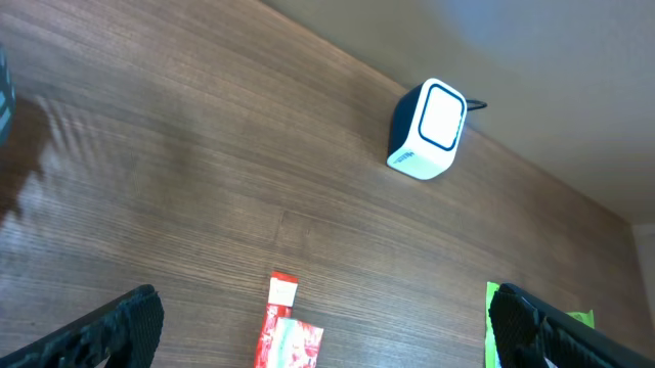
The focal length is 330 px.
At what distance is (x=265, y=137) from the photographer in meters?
0.411

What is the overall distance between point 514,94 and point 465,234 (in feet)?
0.810

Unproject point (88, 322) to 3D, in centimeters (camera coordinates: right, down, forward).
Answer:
(-5.1, 2.9, 7.0)

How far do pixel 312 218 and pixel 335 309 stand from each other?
111 mm

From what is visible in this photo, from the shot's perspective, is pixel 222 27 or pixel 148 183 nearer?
pixel 148 183

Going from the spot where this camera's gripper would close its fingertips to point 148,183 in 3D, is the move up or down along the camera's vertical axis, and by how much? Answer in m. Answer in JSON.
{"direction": "up", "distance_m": 0.035}

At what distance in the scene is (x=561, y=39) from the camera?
446 millimetres

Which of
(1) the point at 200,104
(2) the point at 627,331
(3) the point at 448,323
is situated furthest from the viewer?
(2) the point at 627,331

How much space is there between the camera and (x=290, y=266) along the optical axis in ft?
1.242

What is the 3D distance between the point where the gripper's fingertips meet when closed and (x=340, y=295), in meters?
0.320

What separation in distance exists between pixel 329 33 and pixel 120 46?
284 millimetres

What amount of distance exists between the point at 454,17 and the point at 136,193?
0.446 metres

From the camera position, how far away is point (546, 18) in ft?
1.392

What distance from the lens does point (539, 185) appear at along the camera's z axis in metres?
0.701

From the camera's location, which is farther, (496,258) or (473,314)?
(496,258)

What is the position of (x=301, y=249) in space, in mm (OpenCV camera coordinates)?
(-31, 76, 391)

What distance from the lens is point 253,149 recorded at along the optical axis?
397 millimetres

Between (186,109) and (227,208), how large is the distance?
120mm

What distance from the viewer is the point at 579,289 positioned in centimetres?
66.3

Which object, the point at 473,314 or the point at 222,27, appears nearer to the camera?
the point at 222,27

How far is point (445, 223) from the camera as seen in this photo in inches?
20.67

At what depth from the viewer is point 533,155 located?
2.260 feet

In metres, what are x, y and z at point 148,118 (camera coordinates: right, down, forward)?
(-0.189, -0.071, 0.349)

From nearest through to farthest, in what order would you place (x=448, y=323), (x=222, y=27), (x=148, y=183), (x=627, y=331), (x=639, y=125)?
(x=148, y=183) < (x=222, y=27) < (x=448, y=323) < (x=639, y=125) < (x=627, y=331)

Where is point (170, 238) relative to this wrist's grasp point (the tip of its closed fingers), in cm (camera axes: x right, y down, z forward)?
(-15.4, 1.9, 23.0)

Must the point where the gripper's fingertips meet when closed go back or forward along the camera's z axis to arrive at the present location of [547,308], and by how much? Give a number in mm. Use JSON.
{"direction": "back", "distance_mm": 20}

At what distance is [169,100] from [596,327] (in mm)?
852
